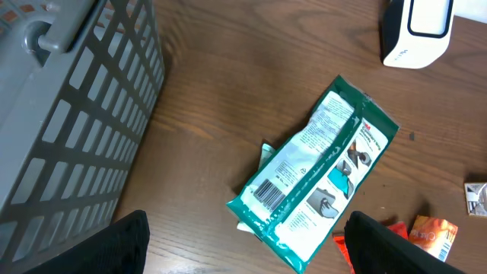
**Scanning the image column by column from left to right, which do you reach first, the barcode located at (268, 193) or the orange packet located at (434, 232)?**
The barcode

**If tape were laid horizontally from the left edge of the picture, which would it reach using less tape, the orange packet located at (434, 232) or the barcode?**
The barcode

